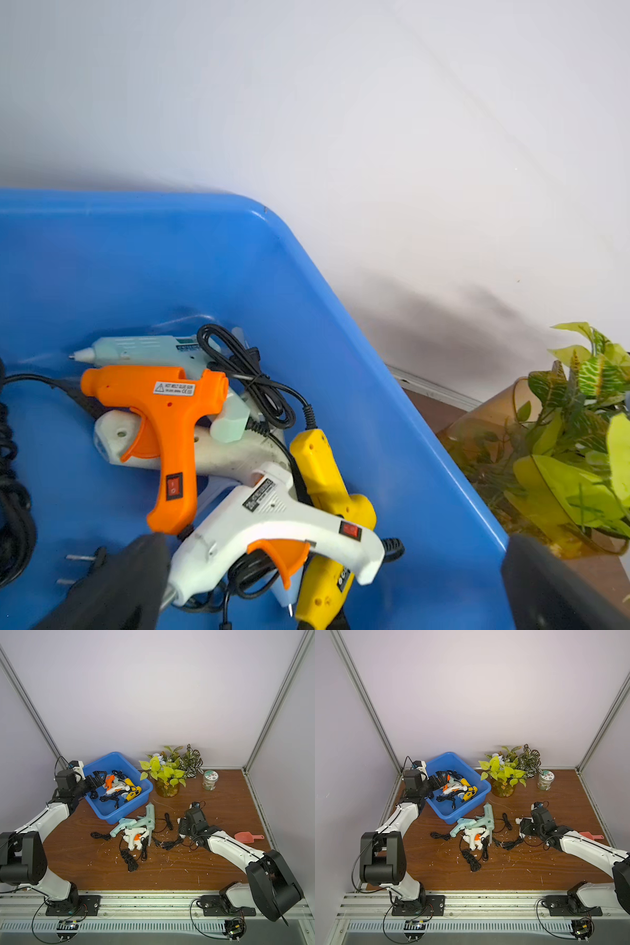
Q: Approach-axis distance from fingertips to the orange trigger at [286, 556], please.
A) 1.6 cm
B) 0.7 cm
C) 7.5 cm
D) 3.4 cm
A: C
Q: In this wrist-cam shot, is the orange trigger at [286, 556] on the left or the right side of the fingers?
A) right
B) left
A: B
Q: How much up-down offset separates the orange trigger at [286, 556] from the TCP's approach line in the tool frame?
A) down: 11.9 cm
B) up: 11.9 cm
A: A
